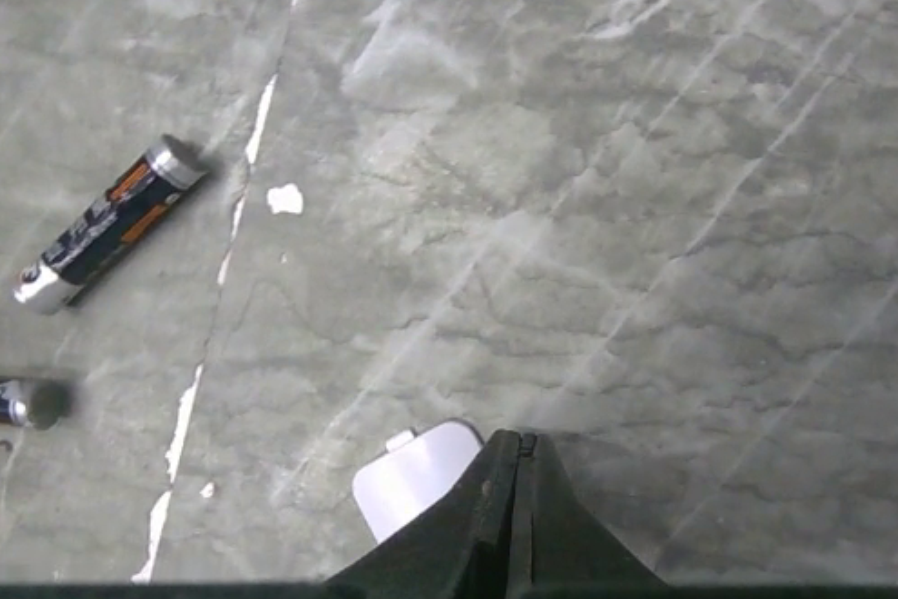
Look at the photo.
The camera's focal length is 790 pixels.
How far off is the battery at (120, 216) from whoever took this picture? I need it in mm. 145 millimetres.
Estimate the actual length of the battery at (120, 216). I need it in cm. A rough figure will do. 4 centimetres.
